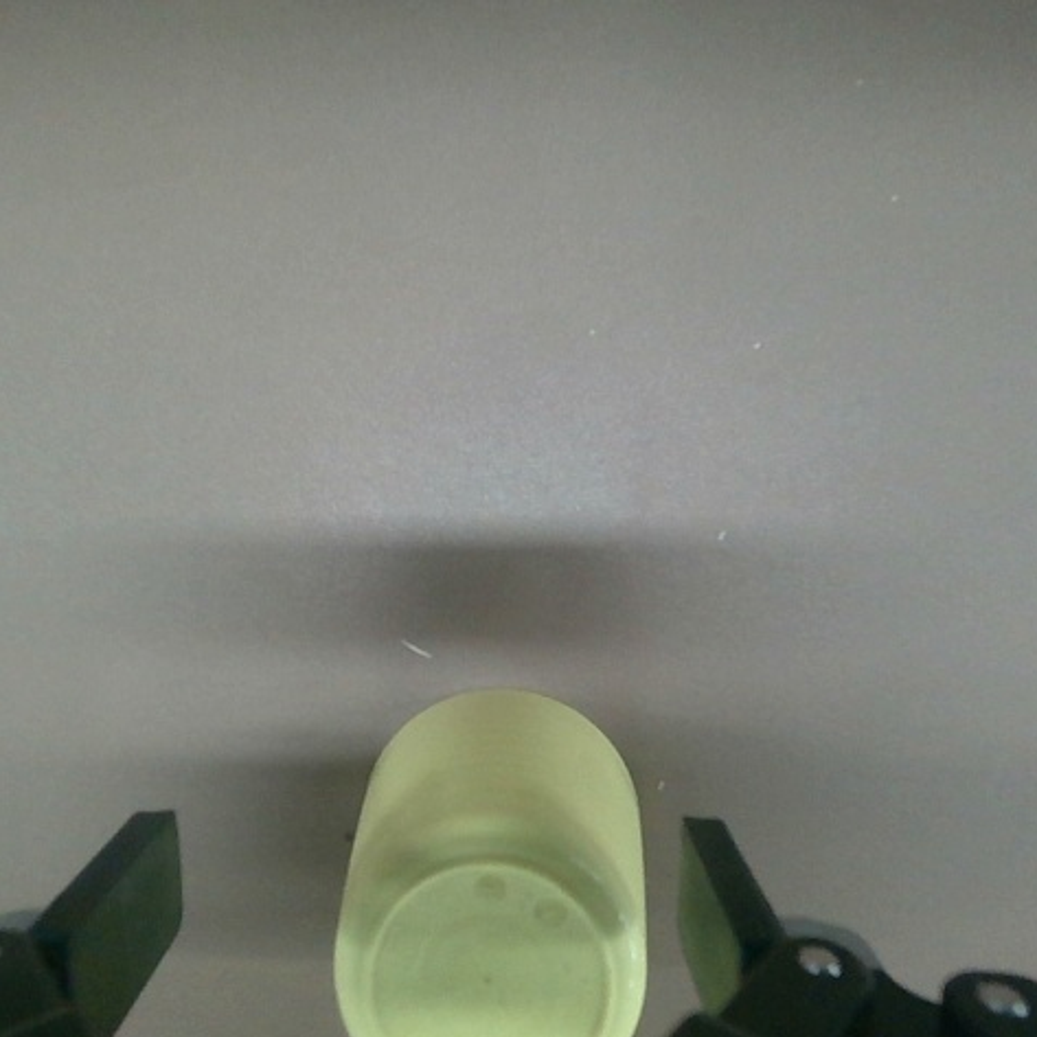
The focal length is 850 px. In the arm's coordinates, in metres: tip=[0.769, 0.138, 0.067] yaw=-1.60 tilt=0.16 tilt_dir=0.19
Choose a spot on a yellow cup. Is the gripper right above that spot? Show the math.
Yellow cup: at (496, 878)
Where the gripper would land: (438, 838)
Gap right in the picture ≈ 0.011 m
Gap up in the picture ≈ 0.000 m
Picture right, in the arm's axes = (cos(yaw), sin(yaw)) = (cos(-1.60), sin(-1.60)) = (-0.029, -1.000)
Picture up, in the arm's axes = (-sin(yaw), cos(yaw)) = (1.000, -0.029)
Move = gap right × picture right + gap up × picture up = 0.011 × (-0.029, -1.000) + 0.000 × (1.000, -0.029) = (0.000, -0.011) m
New position = tip + move = (0.769, 0.138) + (0.000, -0.011) = (0.769, 0.127) m
Distance to move = √(0.000² + (-0.011)²) = 0.011 m
Lined up (within 0.02 m)? 0.011 < 0.02, so yes
